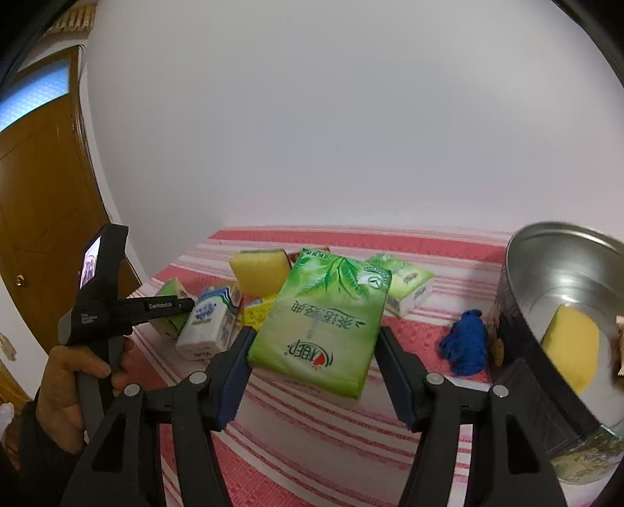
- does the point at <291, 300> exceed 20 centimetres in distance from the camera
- no
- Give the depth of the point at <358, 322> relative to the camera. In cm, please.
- 10.3 centimetres
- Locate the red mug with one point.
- not in the image
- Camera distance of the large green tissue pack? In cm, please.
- 10.7 centimetres
